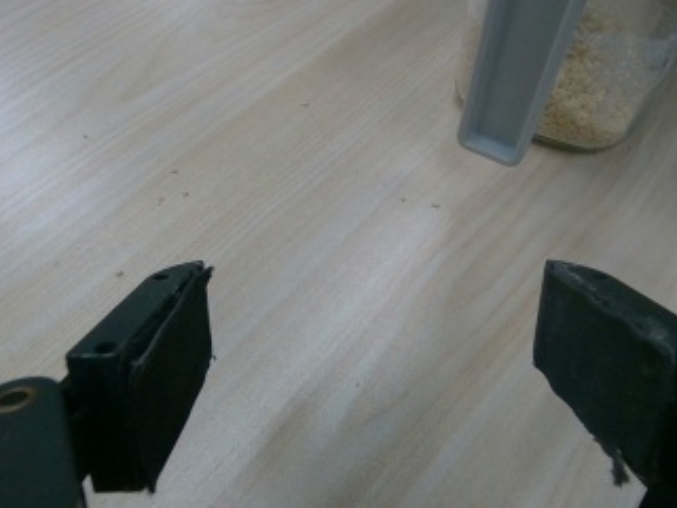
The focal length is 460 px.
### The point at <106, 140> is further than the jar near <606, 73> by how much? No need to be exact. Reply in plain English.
That's about 2 inches.

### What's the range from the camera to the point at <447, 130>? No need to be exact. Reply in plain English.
Roughly 7 inches from the viewpoint.

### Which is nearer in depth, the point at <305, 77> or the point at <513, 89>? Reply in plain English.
The point at <513, 89> is nearer the lens.

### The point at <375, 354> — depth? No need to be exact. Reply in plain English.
The point at <375, 354> sits about 5 inches away.

